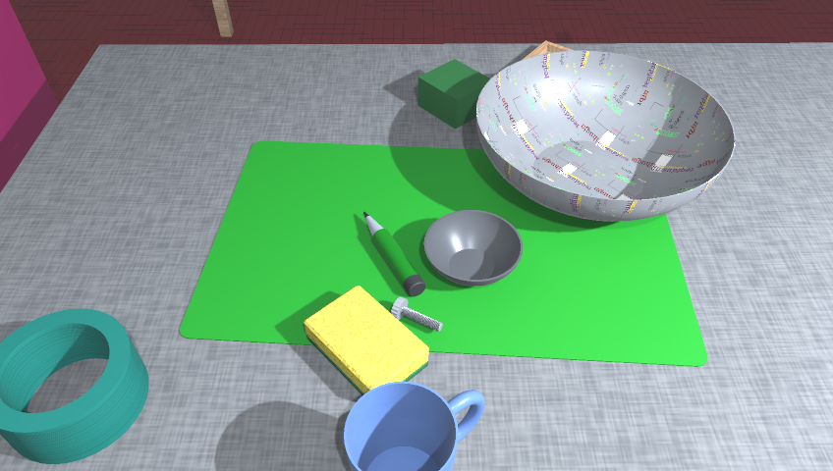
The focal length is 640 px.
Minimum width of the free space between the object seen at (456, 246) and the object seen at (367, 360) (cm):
6
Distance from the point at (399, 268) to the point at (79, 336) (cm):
26
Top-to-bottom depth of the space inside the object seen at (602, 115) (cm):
7
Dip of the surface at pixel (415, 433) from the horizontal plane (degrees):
84
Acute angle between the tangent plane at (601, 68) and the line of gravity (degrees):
18
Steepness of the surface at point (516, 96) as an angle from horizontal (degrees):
53
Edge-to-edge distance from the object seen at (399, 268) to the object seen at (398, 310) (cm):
1
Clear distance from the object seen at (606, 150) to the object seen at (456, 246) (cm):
3
